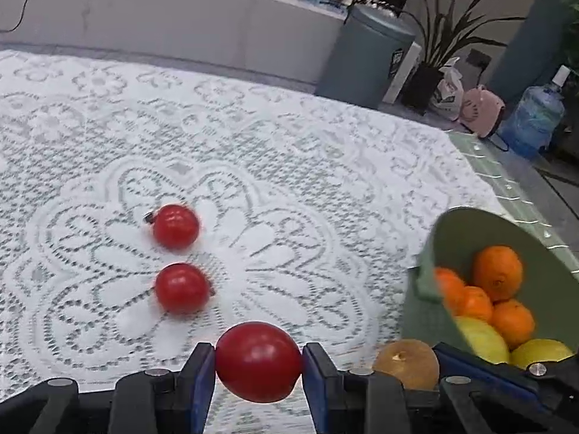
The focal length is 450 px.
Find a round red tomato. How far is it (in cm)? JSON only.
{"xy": [176, 223], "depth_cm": 29.3}
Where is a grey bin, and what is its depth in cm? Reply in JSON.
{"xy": [372, 45], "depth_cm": 138.8}
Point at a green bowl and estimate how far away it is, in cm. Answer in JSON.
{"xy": [567, 317], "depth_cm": 31.9}
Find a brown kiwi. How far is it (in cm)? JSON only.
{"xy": [411, 362], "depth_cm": 15.7}
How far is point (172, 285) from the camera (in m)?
0.255
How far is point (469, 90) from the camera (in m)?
2.184
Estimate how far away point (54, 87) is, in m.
0.401
